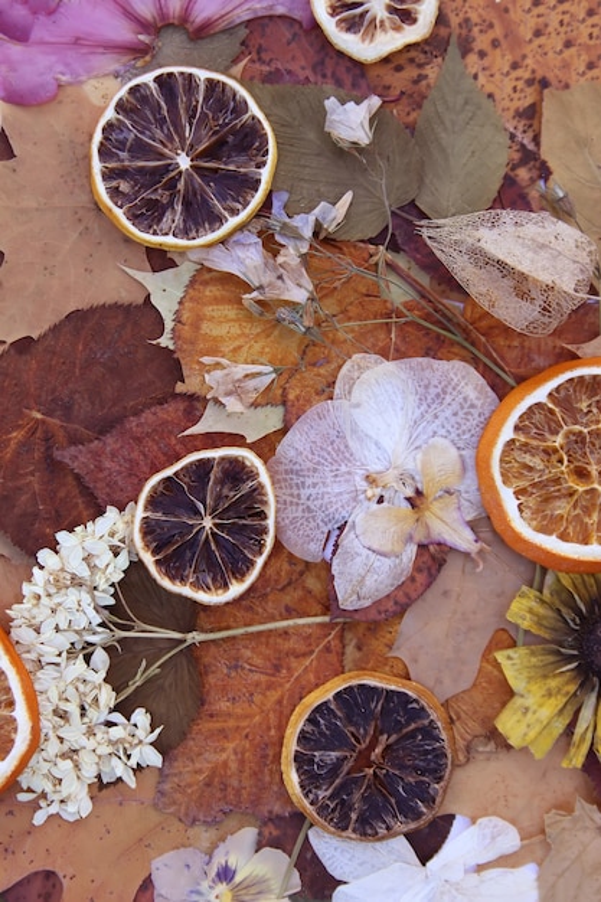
From the surface at [472, 737] to the brown dried leaf located at [252, 698] it is six centimetres.
The segment joining the surface at [395, 10] and the dried citrus slice located at [182, 157] has a length of seven centimetres.
Judging by eye, the dried citrus slice located at [182, 157] is thirty-five centimetres from the camera.
From the viewpoint of this photo, the white dried flower cluster located at [75, 672] is thirty-four centimetres away.
The estimated depth of the brown dried leaf located at [252, 698] from the camera is thirty-six centimetres.
The distance between the lens and the surface at [472, 737] is thirty-six centimetres.
